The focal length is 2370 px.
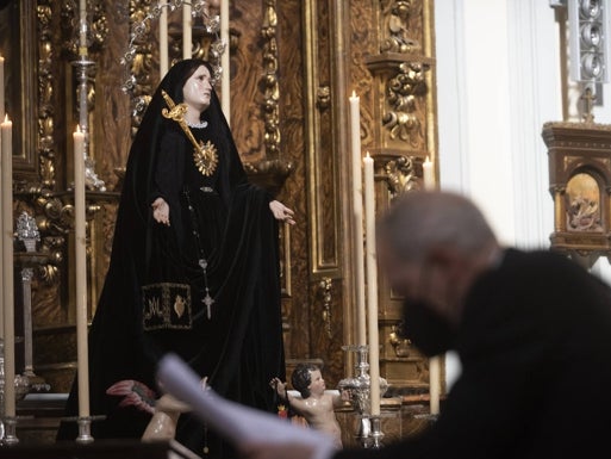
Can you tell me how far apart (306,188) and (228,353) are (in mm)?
2301

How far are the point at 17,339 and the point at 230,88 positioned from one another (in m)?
2.15

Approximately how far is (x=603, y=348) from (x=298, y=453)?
535 millimetres

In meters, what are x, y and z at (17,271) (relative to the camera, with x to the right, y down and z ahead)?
(-1.30, 0.19, 10.71)

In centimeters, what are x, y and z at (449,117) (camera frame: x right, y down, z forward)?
(75, -59, 1241)

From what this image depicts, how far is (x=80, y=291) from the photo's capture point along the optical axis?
27.2ft

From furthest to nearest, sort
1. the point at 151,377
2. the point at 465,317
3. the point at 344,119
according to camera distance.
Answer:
the point at 344,119 → the point at 151,377 → the point at 465,317

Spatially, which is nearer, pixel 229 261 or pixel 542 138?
pixel 229 261

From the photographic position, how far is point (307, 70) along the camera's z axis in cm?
1191

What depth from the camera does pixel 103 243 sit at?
11.2 metres

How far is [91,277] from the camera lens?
11.2 metres

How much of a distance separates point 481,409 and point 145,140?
6281mm

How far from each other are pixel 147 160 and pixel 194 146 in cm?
25

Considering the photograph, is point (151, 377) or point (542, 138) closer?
point (151, 377)

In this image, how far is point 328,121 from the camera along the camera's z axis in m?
11.8

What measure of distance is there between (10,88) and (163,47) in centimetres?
119

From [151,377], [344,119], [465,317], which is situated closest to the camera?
[465,317]

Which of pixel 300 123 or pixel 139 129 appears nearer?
pixel 139 129

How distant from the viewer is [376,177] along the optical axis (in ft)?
38.7

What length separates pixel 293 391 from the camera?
10.2m

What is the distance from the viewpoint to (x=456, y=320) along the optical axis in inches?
160

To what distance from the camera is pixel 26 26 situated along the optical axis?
11.3 metres

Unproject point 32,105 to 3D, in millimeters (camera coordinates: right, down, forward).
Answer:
(-1288, -585, 11220)
